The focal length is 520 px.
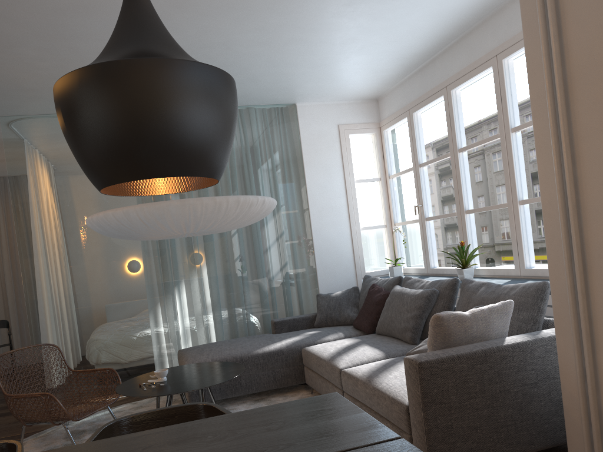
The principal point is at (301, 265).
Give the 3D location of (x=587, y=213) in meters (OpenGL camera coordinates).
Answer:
(1.13, 0.20, -2.06)

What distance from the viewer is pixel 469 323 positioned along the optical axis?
2591mm

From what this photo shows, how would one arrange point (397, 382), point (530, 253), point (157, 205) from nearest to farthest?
point (397, 382)
point (157, 205)
point (530, 253)

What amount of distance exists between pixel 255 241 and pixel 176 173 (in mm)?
4359

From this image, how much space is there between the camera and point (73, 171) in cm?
499

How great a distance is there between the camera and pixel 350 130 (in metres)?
5.75

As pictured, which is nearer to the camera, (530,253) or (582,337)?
(582,337)

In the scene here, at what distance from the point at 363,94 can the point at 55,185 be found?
324 centimetres

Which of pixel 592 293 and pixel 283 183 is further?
pixel 283 183

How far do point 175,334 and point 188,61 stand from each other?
14.6ft

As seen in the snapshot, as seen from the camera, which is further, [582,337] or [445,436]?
[445,436]

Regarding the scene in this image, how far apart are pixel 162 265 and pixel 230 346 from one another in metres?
1.19

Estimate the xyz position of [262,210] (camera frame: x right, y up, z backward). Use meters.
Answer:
(-0.29, 0.41, -3.88)

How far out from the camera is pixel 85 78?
1.03 meters

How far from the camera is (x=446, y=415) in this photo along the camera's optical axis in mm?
2423

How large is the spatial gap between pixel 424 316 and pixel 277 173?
2467 mm

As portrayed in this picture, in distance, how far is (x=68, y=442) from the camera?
3880mm

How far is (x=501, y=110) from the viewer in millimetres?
3876

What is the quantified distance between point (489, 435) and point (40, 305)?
4.16 metres

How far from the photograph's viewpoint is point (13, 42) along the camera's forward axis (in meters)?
3.39

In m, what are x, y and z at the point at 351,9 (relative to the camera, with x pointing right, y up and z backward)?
(0.34, 1.72, -3.51)

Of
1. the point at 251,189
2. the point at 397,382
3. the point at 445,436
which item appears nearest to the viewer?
the point at 445,436

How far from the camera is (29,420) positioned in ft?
12.4
